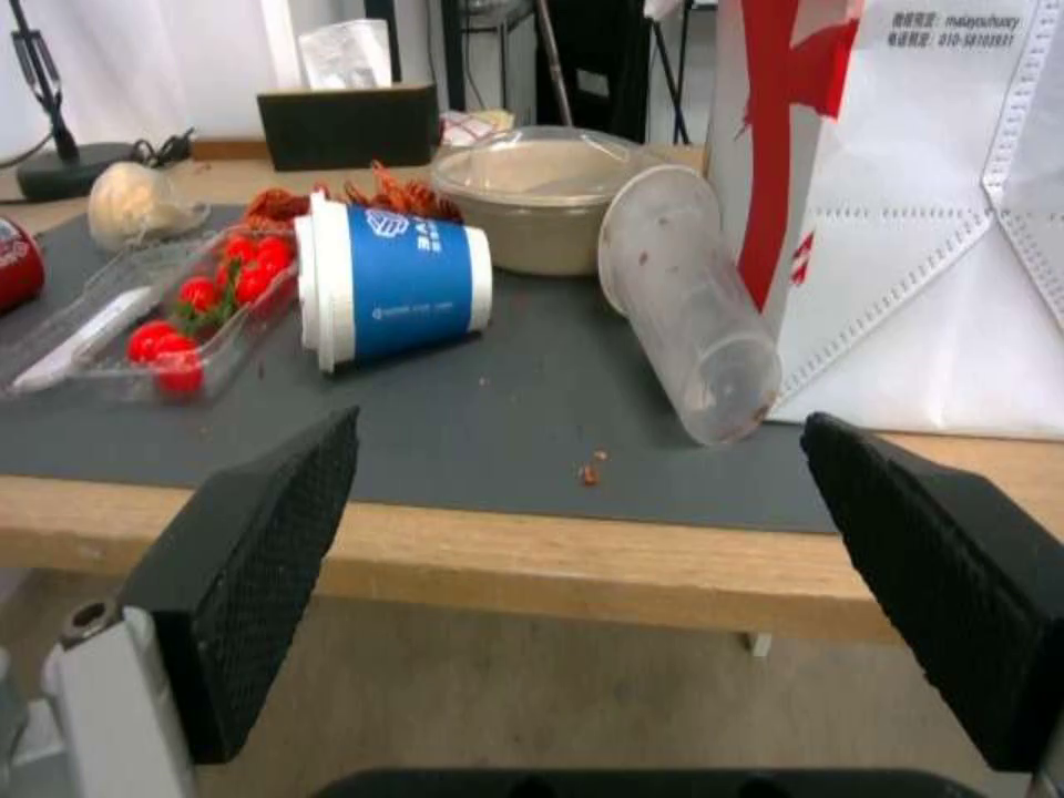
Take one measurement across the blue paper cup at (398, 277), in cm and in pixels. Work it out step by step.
True size ≈ 12.5 cm
Opposite edges: (300, 284), (491, 272)
Size in pixels = √((491 − 300)² + (284 − 272)²) = 191 px
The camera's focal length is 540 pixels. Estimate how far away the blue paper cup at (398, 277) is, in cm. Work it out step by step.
Depth = focal length × true size ÷ size in pixels = 540 × 12.5 ÷ 191 = 35.3 cm
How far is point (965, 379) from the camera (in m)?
0.288
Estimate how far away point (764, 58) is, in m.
0.303
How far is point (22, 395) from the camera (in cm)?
37.4
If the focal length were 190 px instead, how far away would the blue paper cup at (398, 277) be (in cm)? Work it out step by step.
Depth = focal length × true size ÷ size in pixels = 190 × 12.5 ÷ 191 = 12.4 cm
